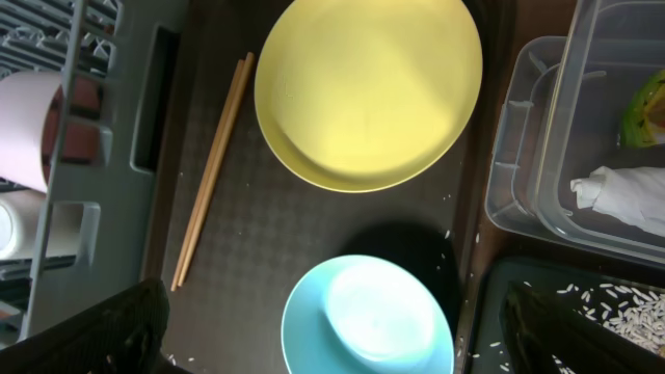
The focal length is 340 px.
The distance between the lens and the point at (x=378, y=109) is 279 millimetres.
The distance between the lens and the point at (x=147, y=344) is 86 millimetres.
The distance between the lens and the point at (x=322, y=29) is 299 millimetres.
The distance between the lens and the point at (x=574, y=218) is 220 millimetres.
The distance between the lens and the point at (x=143, y=136) is 339 millimetres.
The distance between the lens and the point at (x=234, y=148) is 327 millimetres.
Measured from the camera, the point at (x=254, y=46) is 325 millimetres away.
